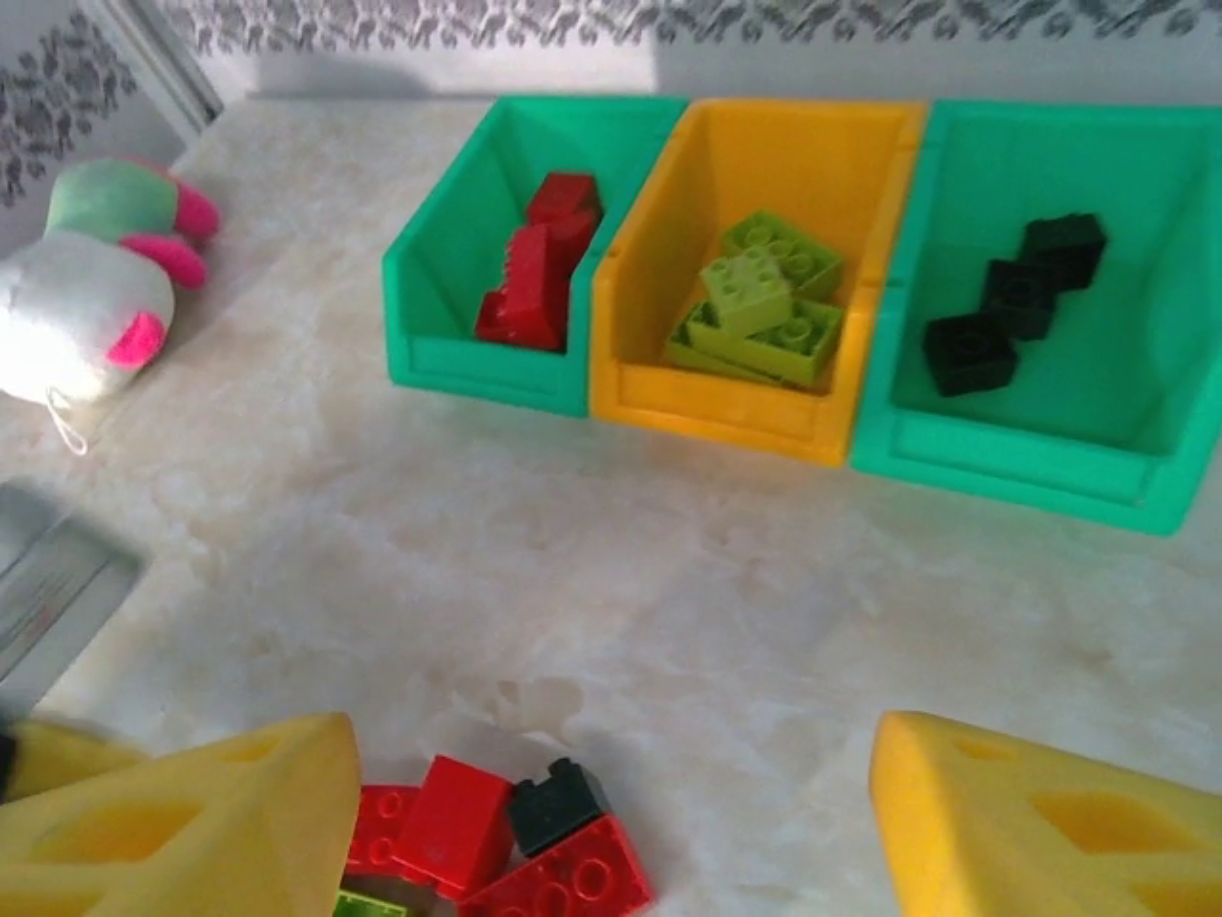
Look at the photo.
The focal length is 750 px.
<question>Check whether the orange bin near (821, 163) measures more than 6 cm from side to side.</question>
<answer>yep</answer>
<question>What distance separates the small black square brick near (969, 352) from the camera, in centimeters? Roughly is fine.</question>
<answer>34</answer>
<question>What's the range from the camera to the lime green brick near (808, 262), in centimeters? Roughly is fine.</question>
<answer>39</answer>
